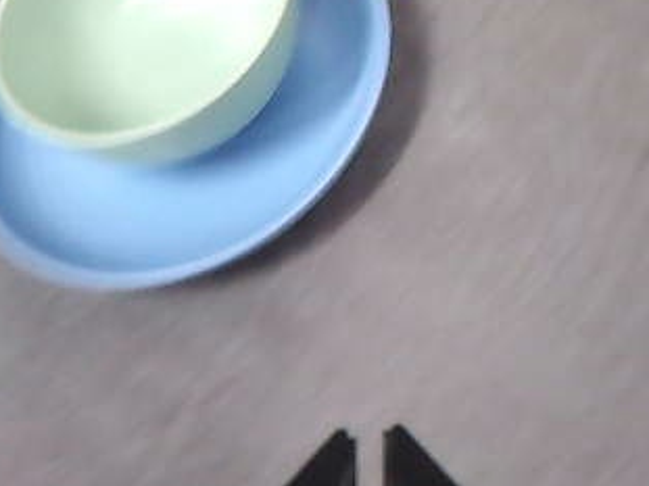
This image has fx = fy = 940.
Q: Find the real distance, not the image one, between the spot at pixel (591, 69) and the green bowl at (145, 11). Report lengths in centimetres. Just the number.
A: 20.8
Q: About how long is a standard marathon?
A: About 42 kilometres
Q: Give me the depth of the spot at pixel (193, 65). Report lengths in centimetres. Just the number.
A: 43.9
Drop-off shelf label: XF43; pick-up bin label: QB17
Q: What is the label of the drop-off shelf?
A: The drop-off shelf's label is XF43.
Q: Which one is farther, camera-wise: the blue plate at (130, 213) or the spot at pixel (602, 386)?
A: blue plate at (130, 213)
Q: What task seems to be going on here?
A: The robot seems to be stacking or clearing dishes, with a bowl sitting on a plate.
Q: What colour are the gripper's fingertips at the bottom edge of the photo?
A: Black
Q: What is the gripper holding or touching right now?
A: Nothing, it's empty
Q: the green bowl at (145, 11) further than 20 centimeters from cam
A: Yes
